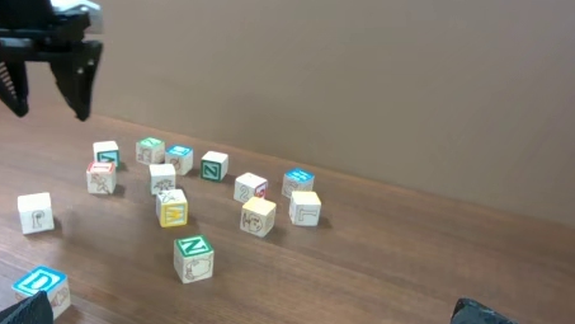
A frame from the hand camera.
Query: how far away is the spot at pixel [394, 281] from the camera in this shot
Use centimeters. Leave out the unit.
Result: 41.6
Query: Give me the range from the camera to the spot at pixel [290, 239]. Use centimeters. Leave out the unit.
Result: 45.9
Query: Relative to the camera, is the spot at pixel [151, 299] farther off than the spot at pixel [194, 205]? (yes/no)
Result: No
Query: How far away from the viewer does the spot at pixel [183, 323] sit in centimeters? Leave out the unit.
Result: 32.7
Query: Work out how far the spot at pixel [144, 174] is from the camera's viewpoint. Use centimeters. Leave out the unit.
Result: 55.4
Query: I want to know how far the spot at pixel [47, 169] is from the camera. Use centimeters. Leave out the unit.
Result: 53.0
